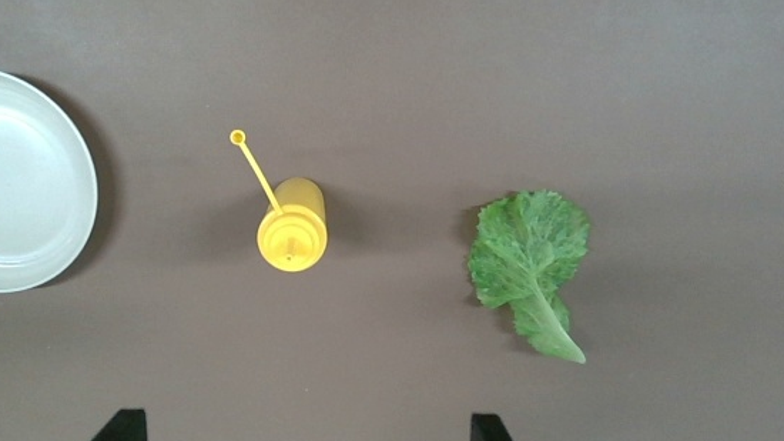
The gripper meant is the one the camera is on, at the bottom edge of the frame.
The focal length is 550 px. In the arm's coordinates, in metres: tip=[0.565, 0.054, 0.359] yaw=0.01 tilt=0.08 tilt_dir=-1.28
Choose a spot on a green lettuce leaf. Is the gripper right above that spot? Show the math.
Green lettuce leaf: at (528, 250)
Spot straight below the gripper: (323, 252)
Gap right in the picture ≈ 0.187 m
Gap up in the picture ≈ -0.034 m
Picture right, in the arm's axes = (cos(yaw), sin(yaw)) = (cos(0.01), sin(0.01)) = (1.000, 0.010)
Picture up, in the arm's axes = (-sin(yaw), cos(yaw)) = (-0.010, 1.000)
Move = gap right × picture right + gap up × picture up = 0.187 × (1.000, 0.010) + (-0.034) × (-0.010, 1.000) = (0.187, -0.032) m
Target = tip + move = (0.565, 0.054) + (0.187, -0.032) = (0.752, 0.022) m
Length of the move = √(0.187² + (-0.032)²) = 0.190 m
Lined up (within 0.02 m)? 0.190 ≥ 0.02, so no
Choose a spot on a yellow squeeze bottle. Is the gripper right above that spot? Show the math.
Yellow squeeze bottle: at (294, 226)
Spot straight below the gripper: (323, 252)
Gap right in the picture ≈ -0.019 m
Gap up in the picture ≈ 0.019 m
Picture right, in the arm's axes = (cos(yaw), sin(yaw)) = (cos(0.01), sin(0.01)) = (1.000, 0.010)
Picture up, in the arm's axes = (-sin(yaw), cos(yaw)) = (-0.010, 1.000)
Move = gap right × picture right + gap up × picture up = -0.019 × (1.000, 0.010) + 0.019 × (-0.010, 1.000) = (-0.019, 0.019) m
Target = tip + move = (0.565, 0.054) + (-0.019, 0.019) = (0.546, 0.073) m
Length of the move = √((-0.019)² + 0.019²) = 0.027 m
Lined up (within 0.02 m)? 0.027 ≥ 0.02, so no
